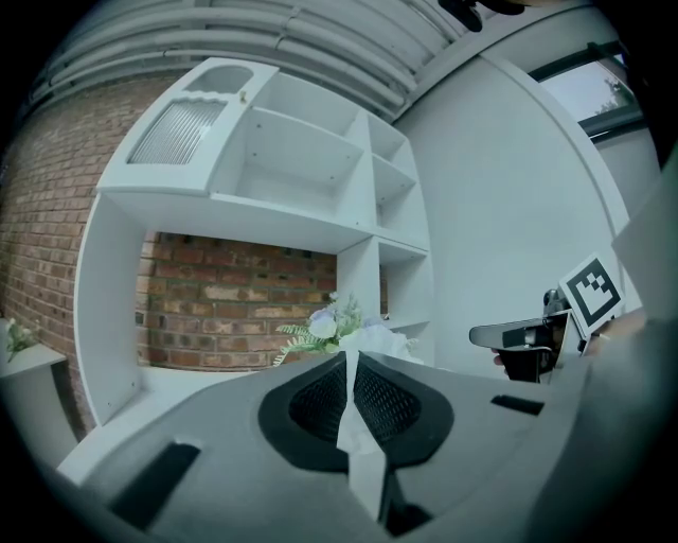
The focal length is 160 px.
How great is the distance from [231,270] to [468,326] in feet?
3.44

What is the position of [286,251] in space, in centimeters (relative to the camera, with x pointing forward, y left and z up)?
(59.0, 21.3, 7.5)

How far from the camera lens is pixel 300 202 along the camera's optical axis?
1.894ft

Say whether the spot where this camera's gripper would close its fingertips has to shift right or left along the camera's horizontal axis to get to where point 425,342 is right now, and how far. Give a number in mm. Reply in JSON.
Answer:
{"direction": "right", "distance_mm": 296}

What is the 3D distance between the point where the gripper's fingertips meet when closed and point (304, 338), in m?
0.14

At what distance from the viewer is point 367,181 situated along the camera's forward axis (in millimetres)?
453

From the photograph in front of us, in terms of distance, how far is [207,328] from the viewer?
1.375 ft

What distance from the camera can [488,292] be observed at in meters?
0.58

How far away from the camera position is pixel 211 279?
44.9 centimetres

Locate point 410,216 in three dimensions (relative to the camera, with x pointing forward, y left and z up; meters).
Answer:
(0.631, -0.290, 0.233)

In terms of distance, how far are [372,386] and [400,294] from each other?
61.1 cm

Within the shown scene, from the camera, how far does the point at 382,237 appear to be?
1.446 ft

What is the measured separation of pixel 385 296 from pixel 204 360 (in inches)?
30.16

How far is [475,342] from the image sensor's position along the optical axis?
16.7 centimetres

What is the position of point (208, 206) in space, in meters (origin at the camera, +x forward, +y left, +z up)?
(0.256, 0.273, 0.133)

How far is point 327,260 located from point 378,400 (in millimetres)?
614

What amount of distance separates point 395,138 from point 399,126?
2.734ft

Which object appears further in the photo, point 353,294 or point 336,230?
point 353,294

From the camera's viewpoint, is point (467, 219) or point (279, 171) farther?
point (467, 219)

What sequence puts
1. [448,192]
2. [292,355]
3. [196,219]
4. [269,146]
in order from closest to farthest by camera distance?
[196,219]
[269,146]
[292,355]
[448,192]

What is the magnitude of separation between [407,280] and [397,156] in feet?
2.10

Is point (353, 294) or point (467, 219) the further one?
point (467, 219)

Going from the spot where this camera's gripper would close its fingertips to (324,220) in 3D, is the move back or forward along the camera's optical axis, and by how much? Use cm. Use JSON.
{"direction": "forward", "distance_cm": 24.4}

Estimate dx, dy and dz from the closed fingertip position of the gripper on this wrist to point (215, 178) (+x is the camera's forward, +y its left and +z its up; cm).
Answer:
(13.7, 26.5, 24.2)

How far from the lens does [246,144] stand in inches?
15.71

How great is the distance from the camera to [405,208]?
657 mm

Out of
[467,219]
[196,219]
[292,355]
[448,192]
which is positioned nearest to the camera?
[196,219]
